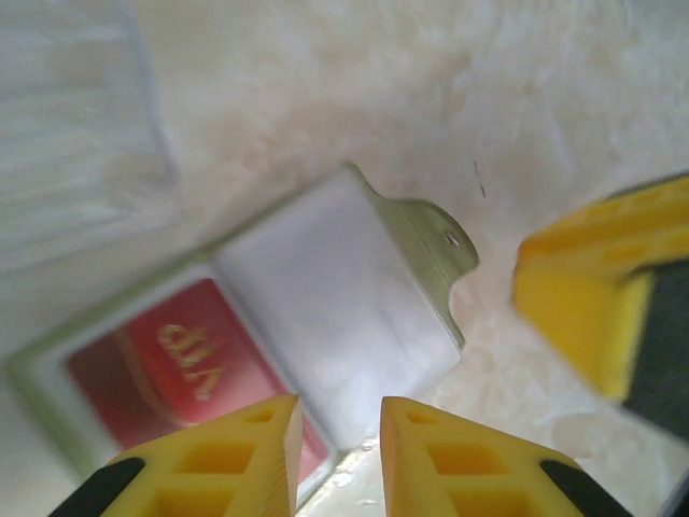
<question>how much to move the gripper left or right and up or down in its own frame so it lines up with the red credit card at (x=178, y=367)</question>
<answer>57 millimeters left / 27 millimeters down</answer>
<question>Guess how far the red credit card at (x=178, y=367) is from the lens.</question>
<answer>around 149 millimeters</answer>
